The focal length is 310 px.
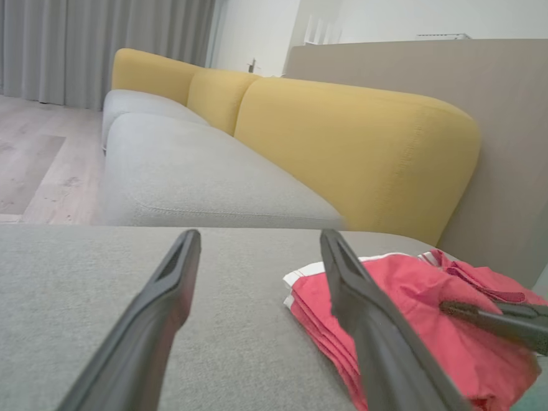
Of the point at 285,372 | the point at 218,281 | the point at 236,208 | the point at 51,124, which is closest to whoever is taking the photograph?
the point at 285,372

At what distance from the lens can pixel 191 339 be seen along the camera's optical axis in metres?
0.23

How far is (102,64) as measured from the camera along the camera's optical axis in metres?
2.97

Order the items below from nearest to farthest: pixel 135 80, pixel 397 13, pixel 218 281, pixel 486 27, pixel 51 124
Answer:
pixel 218 281, pixel 486 27, pixel 397 13, pixel 51 124, pixel 135 80

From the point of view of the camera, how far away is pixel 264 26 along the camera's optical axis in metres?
2.12

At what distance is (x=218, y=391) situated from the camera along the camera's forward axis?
0.20 metres

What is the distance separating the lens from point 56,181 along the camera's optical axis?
4.196ft

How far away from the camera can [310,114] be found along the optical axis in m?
1.07

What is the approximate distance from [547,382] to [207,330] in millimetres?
357

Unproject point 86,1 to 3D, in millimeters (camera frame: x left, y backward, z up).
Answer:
(1743, -2711, 1903)

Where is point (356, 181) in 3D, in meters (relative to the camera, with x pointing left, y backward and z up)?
(-0.224, -0.844, 0.065)

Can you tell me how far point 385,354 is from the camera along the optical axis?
0.208ft

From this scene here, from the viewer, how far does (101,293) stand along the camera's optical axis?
0.25 meters

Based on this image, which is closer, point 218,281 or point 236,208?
point 218,281

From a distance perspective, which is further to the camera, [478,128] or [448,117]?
[478,128]

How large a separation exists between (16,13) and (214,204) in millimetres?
3339

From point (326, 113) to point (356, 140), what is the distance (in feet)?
0.60

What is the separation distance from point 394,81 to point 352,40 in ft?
2.50

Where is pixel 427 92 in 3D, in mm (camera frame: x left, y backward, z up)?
(-505, -1035, 375)

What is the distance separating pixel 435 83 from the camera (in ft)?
3.32

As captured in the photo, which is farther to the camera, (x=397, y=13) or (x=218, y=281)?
(x=397, y=13)

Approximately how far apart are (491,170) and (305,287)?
2.690 feet

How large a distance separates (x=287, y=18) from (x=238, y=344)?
80.08 inches
